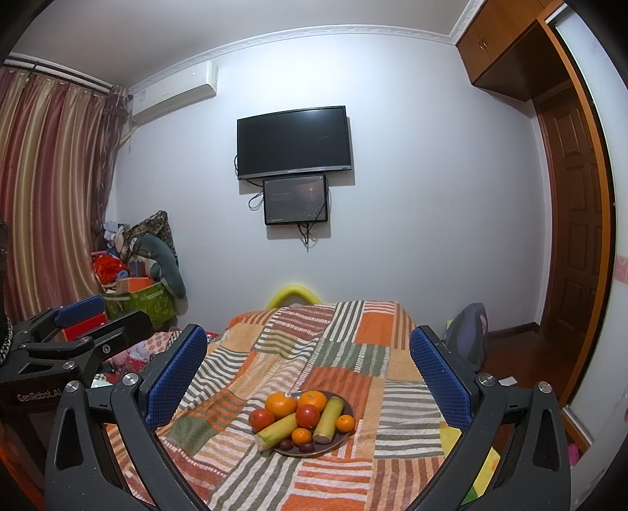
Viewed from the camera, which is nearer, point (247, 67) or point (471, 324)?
point (471, 324)

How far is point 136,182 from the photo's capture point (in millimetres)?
1624

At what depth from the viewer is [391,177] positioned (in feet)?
4.554

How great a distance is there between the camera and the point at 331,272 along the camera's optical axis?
153.7 cm

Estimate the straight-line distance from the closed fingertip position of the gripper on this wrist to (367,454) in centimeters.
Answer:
36.6

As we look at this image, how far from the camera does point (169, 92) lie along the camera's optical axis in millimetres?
1332

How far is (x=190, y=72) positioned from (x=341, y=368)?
209.7 centimetres

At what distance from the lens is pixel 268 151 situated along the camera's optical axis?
1390 millimetres

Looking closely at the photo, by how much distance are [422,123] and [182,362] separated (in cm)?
174.1

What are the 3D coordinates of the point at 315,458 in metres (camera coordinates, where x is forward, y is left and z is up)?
(0.315, -0.015, -0.337)

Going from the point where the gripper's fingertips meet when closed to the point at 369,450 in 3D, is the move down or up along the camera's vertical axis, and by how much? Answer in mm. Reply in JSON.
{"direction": "down", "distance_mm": 297}

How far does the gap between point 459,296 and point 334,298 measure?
2.924 feet

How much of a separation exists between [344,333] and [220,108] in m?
1.694

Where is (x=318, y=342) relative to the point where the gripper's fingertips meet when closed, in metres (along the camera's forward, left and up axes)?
(0.579, -0.033, -0.211)

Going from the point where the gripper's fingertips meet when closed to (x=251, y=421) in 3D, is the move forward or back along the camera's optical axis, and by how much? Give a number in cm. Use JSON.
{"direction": "forward", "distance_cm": 24.7}

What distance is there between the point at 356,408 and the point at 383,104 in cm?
164.4

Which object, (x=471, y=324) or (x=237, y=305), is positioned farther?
(x=237, y=305)

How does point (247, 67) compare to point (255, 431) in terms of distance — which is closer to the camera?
point (255, 431)

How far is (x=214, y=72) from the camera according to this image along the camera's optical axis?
1350 millimetres

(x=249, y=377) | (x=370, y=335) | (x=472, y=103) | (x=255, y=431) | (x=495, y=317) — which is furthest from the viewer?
(x=495, y=317)

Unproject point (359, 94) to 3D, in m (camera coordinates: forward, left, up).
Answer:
(1.315, -0.351, 1.105)

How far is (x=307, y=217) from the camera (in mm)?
1421

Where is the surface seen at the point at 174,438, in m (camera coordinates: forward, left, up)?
(0.323, 0.257, -0.343)

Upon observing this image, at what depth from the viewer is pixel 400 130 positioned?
1.324 meters

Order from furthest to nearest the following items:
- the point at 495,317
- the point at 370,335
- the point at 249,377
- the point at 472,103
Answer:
the point at 495,317 → the point at 472,103 → the point at 370,335 → the point at 249,377

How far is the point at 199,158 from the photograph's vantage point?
60.06 inches

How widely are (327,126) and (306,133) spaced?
13.7 cm
